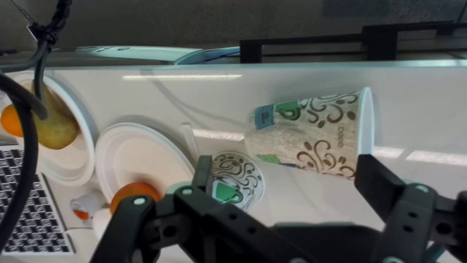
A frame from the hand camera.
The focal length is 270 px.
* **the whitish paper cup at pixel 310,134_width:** 7.2 cm
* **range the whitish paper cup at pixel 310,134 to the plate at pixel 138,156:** 31.5 cm
